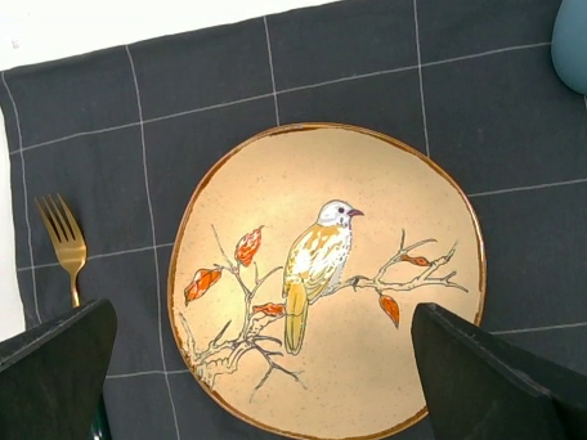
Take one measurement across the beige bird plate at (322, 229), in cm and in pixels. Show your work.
Real size ≈ 19.6 cm
Edges: (244, 419), (400, 143)
Apparent size = √((400 - 244)² + (419 - 143)²) = 317 px
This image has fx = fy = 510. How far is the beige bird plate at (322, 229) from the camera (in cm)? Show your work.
Distance from the camera = focal length · real size / apparent size = 510 · 19.6 / 317 = 31.5 cm
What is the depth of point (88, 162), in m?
0.363
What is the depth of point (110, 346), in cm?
14.7
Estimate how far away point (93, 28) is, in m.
0.368
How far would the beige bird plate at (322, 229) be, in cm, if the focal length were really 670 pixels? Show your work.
Distance from the camera = focal length · real size / apparent size = 670 · 19.6 / 317 = 41.4 cm
